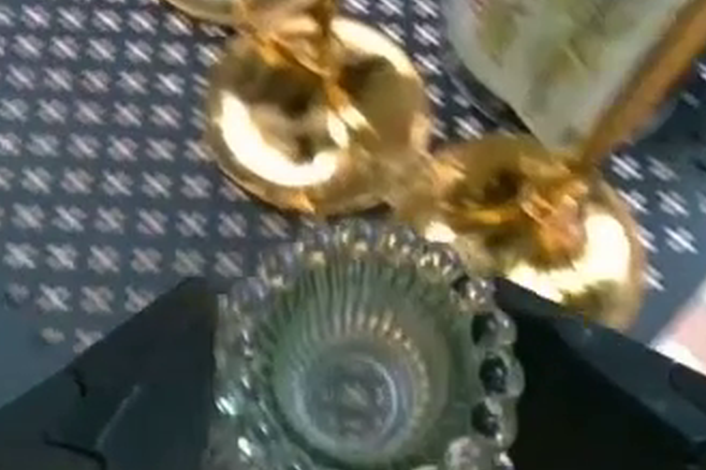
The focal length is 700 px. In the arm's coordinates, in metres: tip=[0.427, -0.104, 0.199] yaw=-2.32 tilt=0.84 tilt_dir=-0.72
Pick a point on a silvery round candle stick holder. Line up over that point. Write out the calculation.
Silvery round candle stick holder: at (368, 383)
Going straight down, the gripper lands at: (357, 305)
Gap right in the picture ≈ 0.000 m
Gap up in the picture ≈ -0.013 m
Picture right, in the arm's axes = (cos(yaw), sin(yaw)) = (cos(-2.32), sin(-2.32)) = (-0.681, -0.732)
Picture up, in the arm's axes = (-sin(yaw), cos(yaw)) = (0.732, -0.681)
Move = gap right × picture right + gap up × picture up = 0.000 × (-0.681, -0.732) + (-0.013) × (0.732, -0.681) = (-0.010, 0.009) m
Target = tip + move = (0.427, -0.104) + (-0.010, 0.009) = (0.417, -0.095) m
Length of the move = √((-0.010)² + 0.009²) = 0.013 m
Already lined up (within 0.02 m)? 0.013 < 0.02, so yes
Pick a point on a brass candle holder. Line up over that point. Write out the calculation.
Brass candle holder: at (314, 84)
Going straight down, the gripper lands at: (357, 305)
Gap right in the picture ≈ -0.006 m
Gap up in the picture ≈ 0.078 m
Picture right, in the arm's axes = (cos(yaw), sin(yaw)) = (cos(-2.32), sin(-2.32)) = (-0.681, -0.732)
Picture up, in the arm's axes = (-sin(yaw), cos(yaw)) = (0.732, -0.681)
Move = gap right × picture right + gap up × picture up = -0.006 × (-0.681, -0.732) + 0.078 × (0.732, -0.681) = (0.061, -0.049) m
Target = tip + move = (0.427, -0.104) + (0.061, -0.049) = (0.488, -0.153) m
Length of the move = √(0.061² + (-0.049)²) = 0.078 m
Already lined up (within 0.02 m)? 0.078 ≥ 0.02, so no
